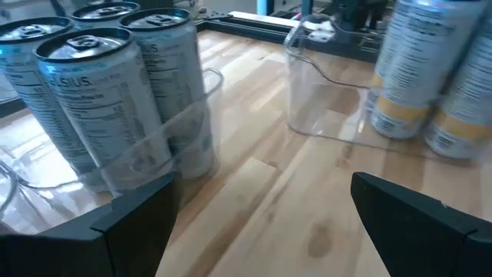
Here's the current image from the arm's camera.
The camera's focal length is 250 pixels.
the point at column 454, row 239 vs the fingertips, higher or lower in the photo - lower
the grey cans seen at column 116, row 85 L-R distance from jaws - 0.086 meters left
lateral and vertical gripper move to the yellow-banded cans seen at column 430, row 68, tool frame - 0.167 meters right; 0.039 meters up
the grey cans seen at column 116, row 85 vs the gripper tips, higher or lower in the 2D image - higher
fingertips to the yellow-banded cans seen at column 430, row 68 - 0.229 meters
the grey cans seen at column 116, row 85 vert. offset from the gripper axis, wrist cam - 0.036 meters up
